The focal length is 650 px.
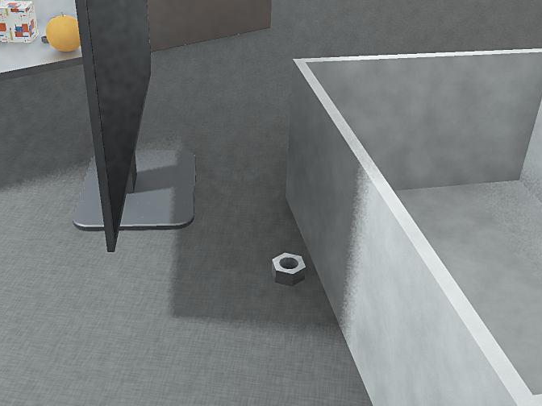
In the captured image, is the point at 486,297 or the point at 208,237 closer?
the point at 486,297

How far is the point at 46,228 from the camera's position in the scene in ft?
2.981

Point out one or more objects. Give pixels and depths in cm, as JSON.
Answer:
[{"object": "monitor", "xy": [118, 129], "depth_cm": 76.2}, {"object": "nut", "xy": [288, 269], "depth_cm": 81.7}]

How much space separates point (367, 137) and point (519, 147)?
25.8cm

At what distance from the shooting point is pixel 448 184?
1.035 m

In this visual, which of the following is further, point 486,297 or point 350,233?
point 486,297

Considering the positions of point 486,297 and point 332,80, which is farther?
point 332,80

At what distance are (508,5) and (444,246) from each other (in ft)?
4.306

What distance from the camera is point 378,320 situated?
62.9 centimetres

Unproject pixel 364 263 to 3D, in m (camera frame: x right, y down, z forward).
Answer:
(0.094, 0.061, 0.658)

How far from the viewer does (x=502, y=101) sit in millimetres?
969

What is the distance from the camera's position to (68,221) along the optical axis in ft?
3.036

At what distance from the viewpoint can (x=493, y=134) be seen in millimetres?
999

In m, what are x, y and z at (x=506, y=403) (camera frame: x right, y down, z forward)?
(0.148, 0.126, 0.407)

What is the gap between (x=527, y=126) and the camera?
1004 millimetres

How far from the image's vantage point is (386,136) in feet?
3.154

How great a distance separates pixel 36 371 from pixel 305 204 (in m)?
0.392

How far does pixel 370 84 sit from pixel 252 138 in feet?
1.000
